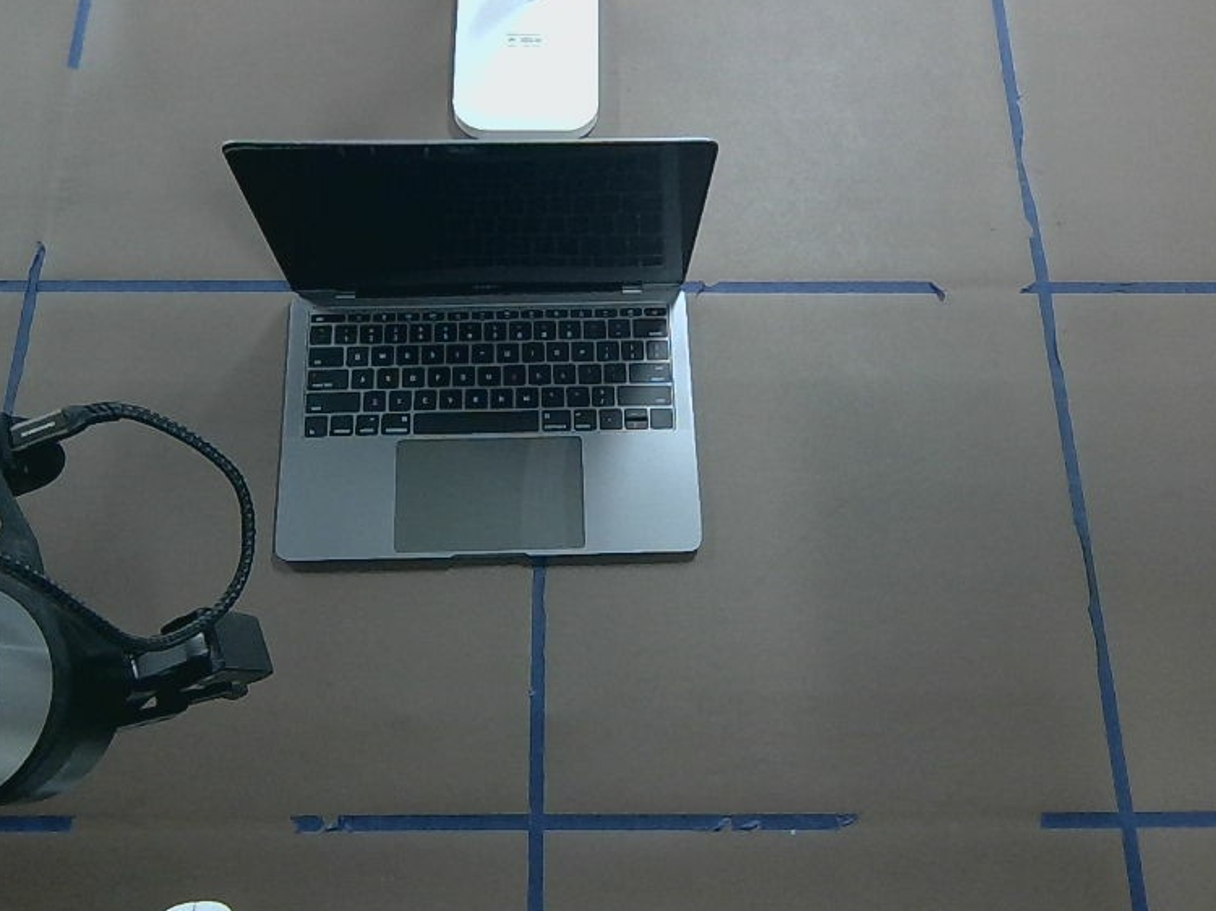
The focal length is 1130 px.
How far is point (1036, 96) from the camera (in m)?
0.969
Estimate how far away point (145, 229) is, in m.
0.910
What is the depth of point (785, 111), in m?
0.962
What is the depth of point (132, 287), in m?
0.894
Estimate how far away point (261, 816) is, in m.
0.758
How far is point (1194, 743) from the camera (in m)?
0.782
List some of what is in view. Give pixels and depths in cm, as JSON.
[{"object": "white desk lamp", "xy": [526, 28], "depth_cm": 96.1}]
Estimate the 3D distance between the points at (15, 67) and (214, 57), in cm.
17.0
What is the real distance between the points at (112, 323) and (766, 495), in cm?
52.2
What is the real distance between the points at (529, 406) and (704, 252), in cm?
19.4
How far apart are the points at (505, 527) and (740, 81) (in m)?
0.442
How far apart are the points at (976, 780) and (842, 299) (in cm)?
36.8
